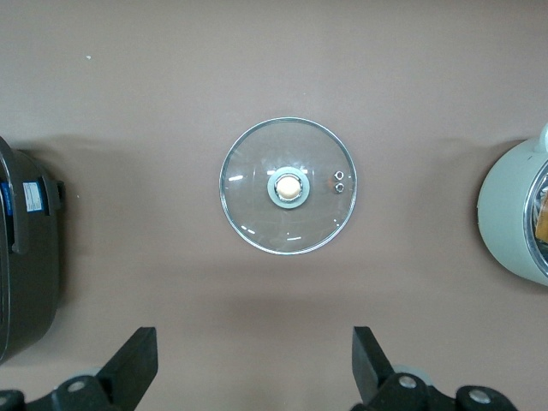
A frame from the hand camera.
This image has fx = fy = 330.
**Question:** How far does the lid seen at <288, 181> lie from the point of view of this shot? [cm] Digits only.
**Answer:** 53.8

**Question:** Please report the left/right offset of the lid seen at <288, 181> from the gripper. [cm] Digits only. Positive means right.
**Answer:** +2.8

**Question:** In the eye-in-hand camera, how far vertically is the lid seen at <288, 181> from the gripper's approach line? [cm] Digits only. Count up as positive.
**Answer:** +7.3

